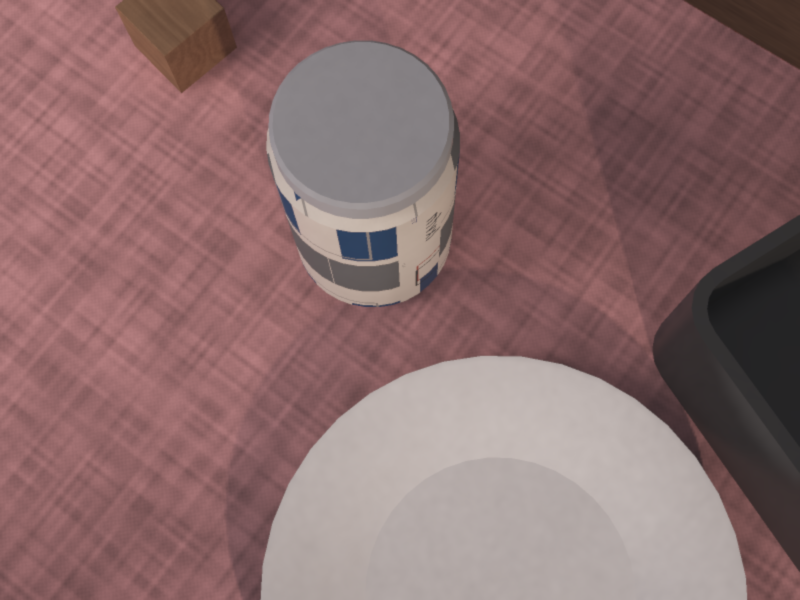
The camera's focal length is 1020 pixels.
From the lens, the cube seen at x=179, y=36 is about 552 millimeters away.
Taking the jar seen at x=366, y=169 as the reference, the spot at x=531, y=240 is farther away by 141 millimeters.
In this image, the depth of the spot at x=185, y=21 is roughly 555 millimeters.
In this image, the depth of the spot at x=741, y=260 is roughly 472 millimeters.
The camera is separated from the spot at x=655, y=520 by 508 millimeters.
